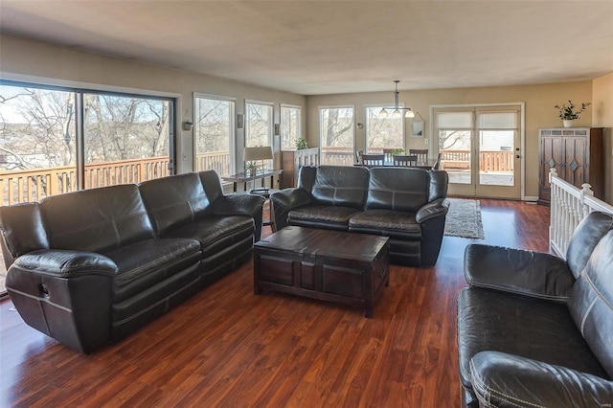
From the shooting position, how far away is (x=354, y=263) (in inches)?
121

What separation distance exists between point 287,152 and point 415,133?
3.01 meters

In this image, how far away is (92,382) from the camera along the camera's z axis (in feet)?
7.45

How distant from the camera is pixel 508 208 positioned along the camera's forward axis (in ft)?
24.8

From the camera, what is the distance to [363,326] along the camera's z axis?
9.64 ft

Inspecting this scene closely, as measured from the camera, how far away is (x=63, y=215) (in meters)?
3.04

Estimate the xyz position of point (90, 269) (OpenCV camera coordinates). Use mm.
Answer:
(-1358, 413, 2438)

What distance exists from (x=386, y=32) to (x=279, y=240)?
225 cm

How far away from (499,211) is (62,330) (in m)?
7.07

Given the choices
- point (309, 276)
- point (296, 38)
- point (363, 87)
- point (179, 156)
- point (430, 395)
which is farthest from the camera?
point (363, 87)

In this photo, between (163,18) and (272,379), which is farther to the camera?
(163,18)

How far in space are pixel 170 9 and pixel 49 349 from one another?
103 inches

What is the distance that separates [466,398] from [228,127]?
247 inches

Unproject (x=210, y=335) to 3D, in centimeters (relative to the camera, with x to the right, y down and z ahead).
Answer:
(-70, 95, 281)

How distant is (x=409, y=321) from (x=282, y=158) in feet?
20.6

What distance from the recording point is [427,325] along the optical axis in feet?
9.66

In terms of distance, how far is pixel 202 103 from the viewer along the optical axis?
21.0ft

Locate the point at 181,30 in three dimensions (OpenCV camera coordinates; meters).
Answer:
(-1.16, -1.61, 3.59)

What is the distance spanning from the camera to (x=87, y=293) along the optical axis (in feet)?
8.02

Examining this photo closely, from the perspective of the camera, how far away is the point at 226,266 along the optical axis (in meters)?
3.93

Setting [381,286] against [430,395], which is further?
[381,286]

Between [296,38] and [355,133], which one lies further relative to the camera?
[355,133]

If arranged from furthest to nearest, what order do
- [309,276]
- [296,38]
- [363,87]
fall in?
1. [363,87]
2. [296,38]
3. [309,276]
